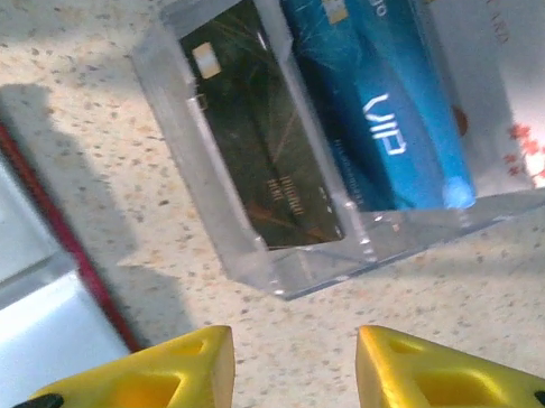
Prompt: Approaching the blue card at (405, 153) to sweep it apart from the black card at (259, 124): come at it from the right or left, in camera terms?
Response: Left.

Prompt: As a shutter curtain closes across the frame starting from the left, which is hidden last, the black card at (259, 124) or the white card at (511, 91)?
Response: The white card.

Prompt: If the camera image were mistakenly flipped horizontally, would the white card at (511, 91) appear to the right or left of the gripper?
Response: Left.

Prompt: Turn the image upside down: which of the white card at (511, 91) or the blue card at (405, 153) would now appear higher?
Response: The blue card.

